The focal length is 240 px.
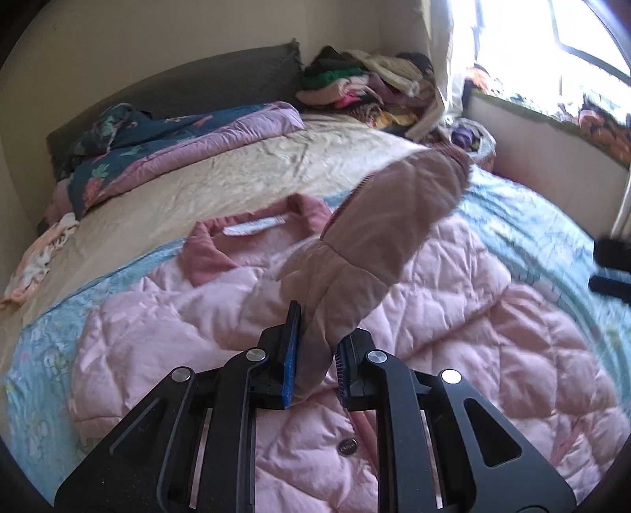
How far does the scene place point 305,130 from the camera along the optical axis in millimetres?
1041

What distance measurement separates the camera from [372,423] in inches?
5.72

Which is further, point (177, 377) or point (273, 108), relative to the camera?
point (273, 108)

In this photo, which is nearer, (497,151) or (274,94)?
(497,151)

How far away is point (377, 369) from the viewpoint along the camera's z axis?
7.0cm

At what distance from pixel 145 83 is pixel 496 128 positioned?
8.378 ft

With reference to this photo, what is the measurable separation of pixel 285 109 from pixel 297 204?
2.954ft

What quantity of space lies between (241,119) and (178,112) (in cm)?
76.5

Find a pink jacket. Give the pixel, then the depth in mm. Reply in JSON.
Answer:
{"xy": [454, 300], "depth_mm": 204}

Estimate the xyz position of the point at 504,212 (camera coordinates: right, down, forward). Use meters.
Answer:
(0.392, -0.079, 0.385)

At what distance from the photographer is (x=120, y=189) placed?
78.2 cm

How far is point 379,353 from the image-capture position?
77 millimetres

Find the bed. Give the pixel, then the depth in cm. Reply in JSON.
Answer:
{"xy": [237, 174], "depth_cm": 68.1}

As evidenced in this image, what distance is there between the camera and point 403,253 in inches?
3.71

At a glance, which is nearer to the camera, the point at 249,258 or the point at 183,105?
the point at 249,258

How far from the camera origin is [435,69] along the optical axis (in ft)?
3.866

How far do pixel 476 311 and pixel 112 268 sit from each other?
621 mm

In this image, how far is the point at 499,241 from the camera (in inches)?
12.71

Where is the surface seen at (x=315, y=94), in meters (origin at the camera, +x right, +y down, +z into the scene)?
(0.004, -1.087, 1.448)
